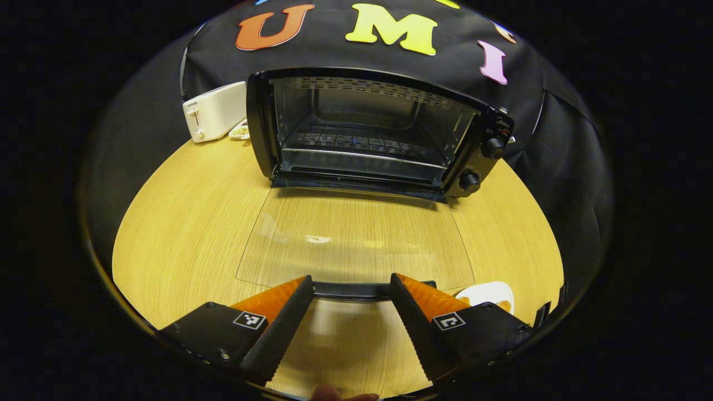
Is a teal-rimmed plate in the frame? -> No.
At which pixel can you see the white plate, and how far away, in inches? -> 485,291, 6.5 inches
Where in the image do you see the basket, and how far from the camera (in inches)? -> I can't see the basket here.
